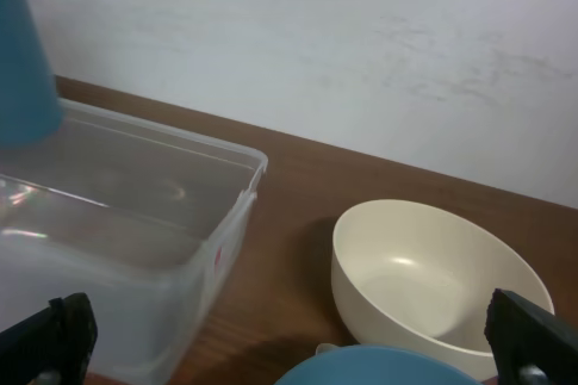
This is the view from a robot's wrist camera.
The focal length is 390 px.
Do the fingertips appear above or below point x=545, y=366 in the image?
above
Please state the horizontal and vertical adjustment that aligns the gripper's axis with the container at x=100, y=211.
182 mm to the left, 124 mm down
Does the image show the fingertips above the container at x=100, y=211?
no
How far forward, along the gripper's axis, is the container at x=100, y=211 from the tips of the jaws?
around 260 mm
